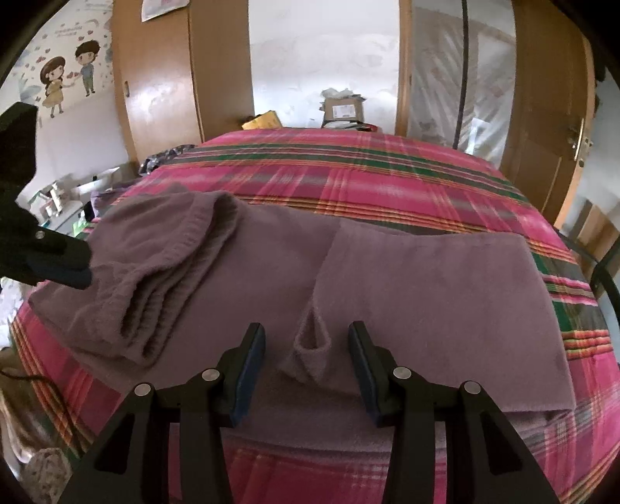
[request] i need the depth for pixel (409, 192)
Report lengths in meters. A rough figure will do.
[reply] 0.28 meters or so.
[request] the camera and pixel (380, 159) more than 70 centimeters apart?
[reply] no
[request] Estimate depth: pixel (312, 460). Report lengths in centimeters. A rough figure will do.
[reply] Somewhere near 8 centimeters.
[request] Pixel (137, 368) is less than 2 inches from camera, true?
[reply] no
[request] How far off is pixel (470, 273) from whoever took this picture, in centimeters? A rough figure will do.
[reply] I'd estimate 13 centimeters.
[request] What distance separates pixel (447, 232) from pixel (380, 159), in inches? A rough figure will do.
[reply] They're about 9 inches apart.
